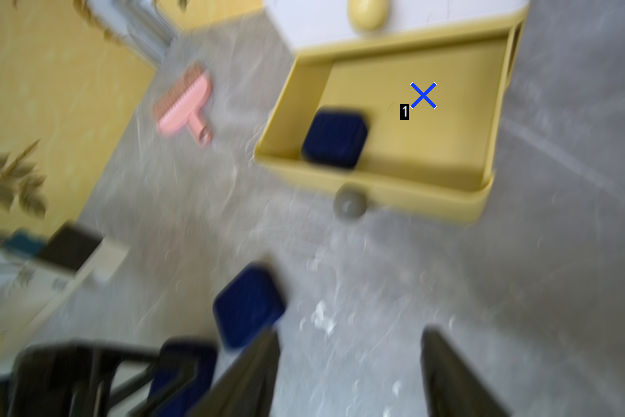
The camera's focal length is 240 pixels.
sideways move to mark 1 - right 7.9 centimeters
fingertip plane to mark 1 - 20.8 centimeters
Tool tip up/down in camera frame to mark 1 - up
